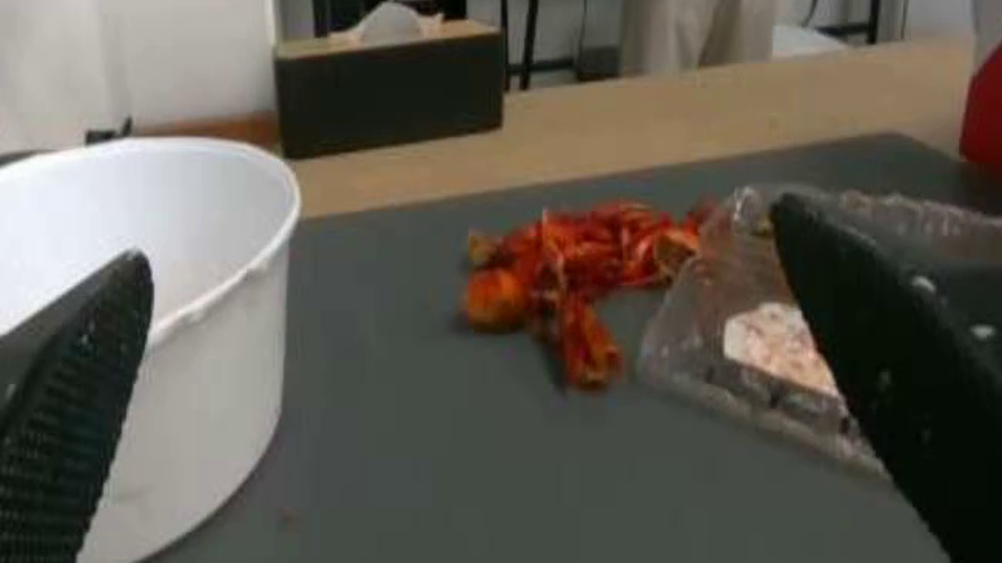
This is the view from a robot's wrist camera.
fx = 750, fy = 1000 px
The length of the box seen at column 346, row 99 is what? [inches]
I'd say 9.1 in.
Need depth of the box seen at column 346, row 99 from the camera. [inches]
Estimated at 29.2 in.
